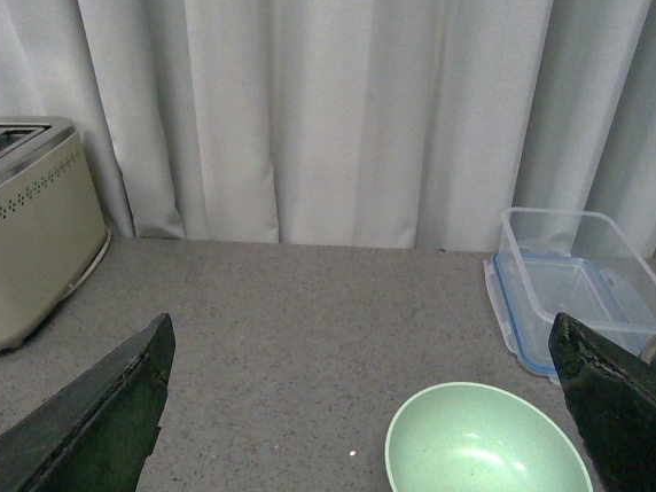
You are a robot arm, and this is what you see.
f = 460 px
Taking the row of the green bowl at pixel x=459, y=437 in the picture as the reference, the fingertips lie above it.
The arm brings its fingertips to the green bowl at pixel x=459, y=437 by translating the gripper 108 millimetres to the right, 266 millimetres down and 157 millimetres forward.
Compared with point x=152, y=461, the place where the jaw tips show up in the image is higher.
